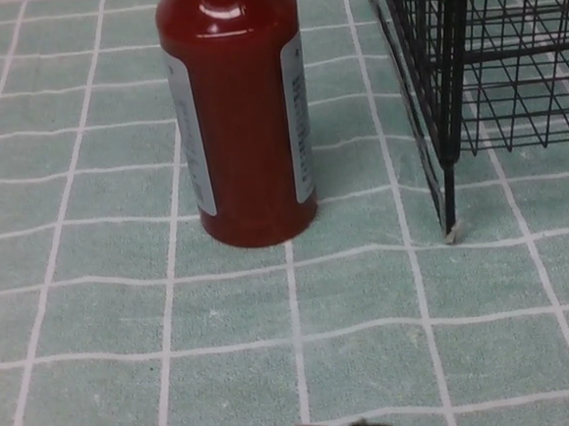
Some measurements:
Prompt: between the surface at (230,86) and the surface at (101,31) which is further from camera
Answer in a sentence.
Response: Given the surface at (230,86) and the surface at (101,31), the farther one from the lens is the surface at (101,31).

Prompt: between the surface at (563,378) and the surface at (207,253) which is further from camera
Answer in a sentence.
Response: Given the surface at (563,378) and the surface at (207,253), the farther one from the lens is the surface at (207,253).

Prompt: between the surface at (104,10) and the surface at (170,223) which is further from camera
Answer in a sentence.
Response: Given the surface at (104,10) and the surface at (170,223), the farther one from the lens is the surface at (104,10).

Prompt: Please determine how far apart the surface at (563,378) and the surface at (207,253) are. Answer in a sentence.
Response: The estimated distance from the surface at (207,253) to the surface at (563,378) is 149 mm.

Prompt: Where along the depth axis is the surface at (299,122), counting from the camera? Answer in a sentence.
Response: From the lens, the surface at (299,122) is about 342 mm away.

